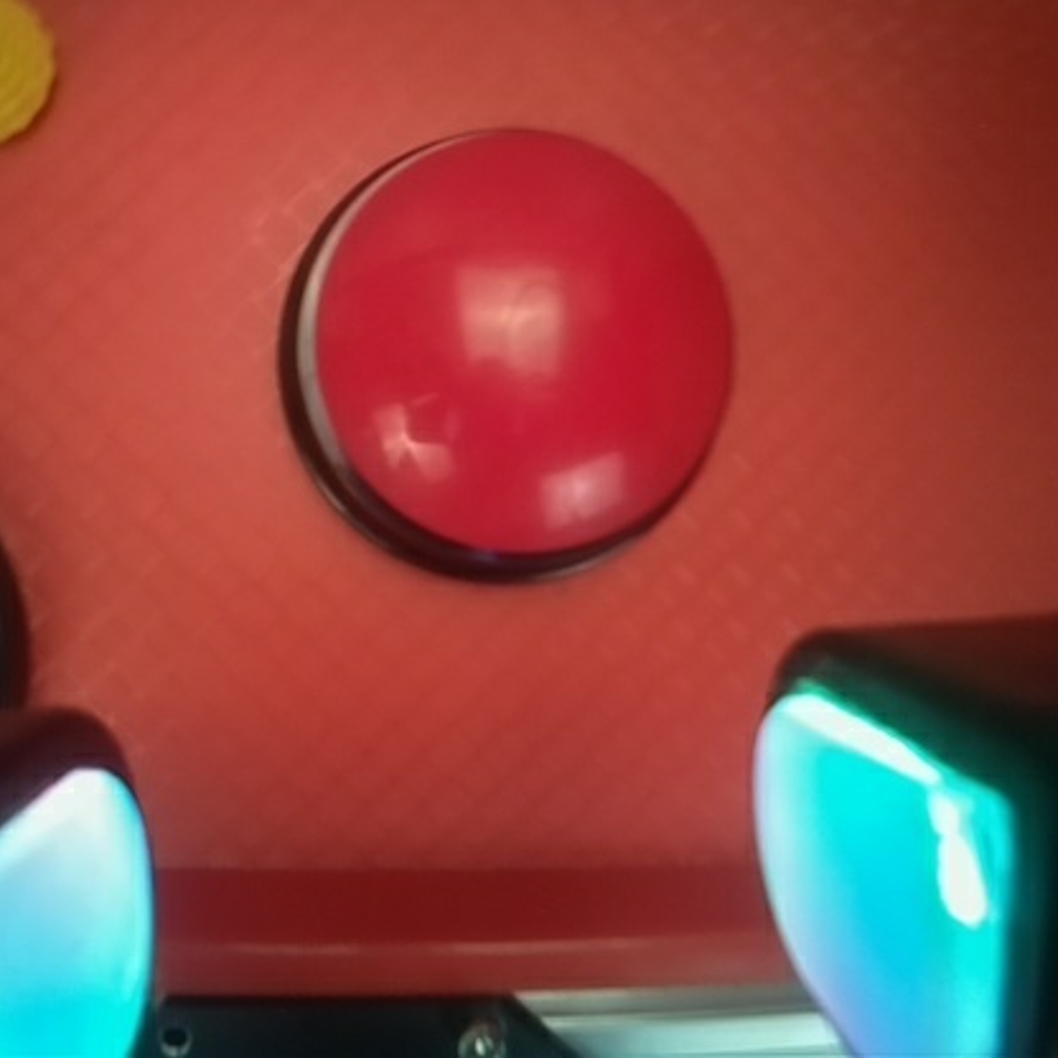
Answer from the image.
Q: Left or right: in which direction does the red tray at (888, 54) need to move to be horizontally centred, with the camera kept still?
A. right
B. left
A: B
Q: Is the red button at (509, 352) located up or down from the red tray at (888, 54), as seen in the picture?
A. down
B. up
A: A
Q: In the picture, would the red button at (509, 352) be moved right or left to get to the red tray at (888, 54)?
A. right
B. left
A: A
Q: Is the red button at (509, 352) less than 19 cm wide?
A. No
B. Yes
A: B
